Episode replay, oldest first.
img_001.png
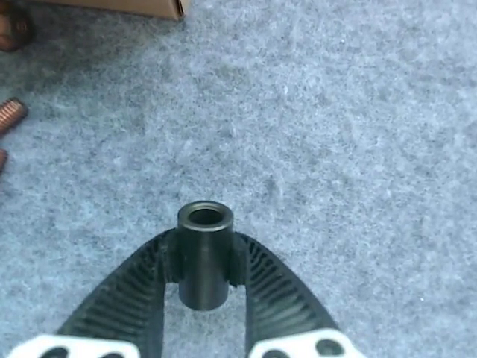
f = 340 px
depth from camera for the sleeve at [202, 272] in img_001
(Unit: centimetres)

11 cm.

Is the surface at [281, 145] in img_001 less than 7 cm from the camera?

No.

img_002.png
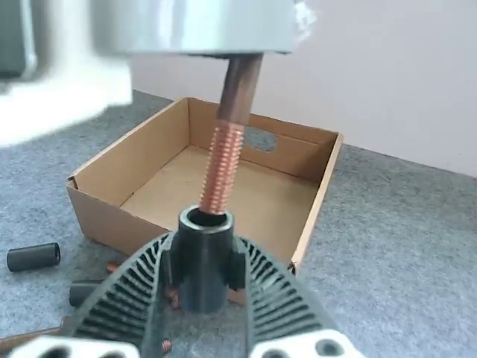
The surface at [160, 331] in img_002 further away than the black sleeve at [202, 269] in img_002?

No.

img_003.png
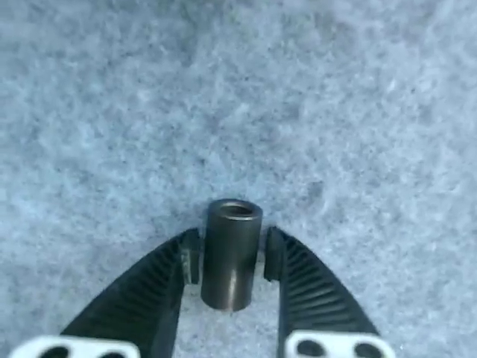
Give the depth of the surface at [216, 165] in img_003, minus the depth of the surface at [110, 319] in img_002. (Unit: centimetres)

3 cm.

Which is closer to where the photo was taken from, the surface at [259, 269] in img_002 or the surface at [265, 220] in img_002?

The surface at [259, 269] in img_002.

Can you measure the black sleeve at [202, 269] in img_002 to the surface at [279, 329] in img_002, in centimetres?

4 cm.

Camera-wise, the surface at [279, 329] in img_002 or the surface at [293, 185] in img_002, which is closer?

The surface at [279, 329] in img_002.

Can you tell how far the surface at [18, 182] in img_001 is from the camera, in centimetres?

15 cm.

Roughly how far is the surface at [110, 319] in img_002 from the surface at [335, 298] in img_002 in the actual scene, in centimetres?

23 cm.

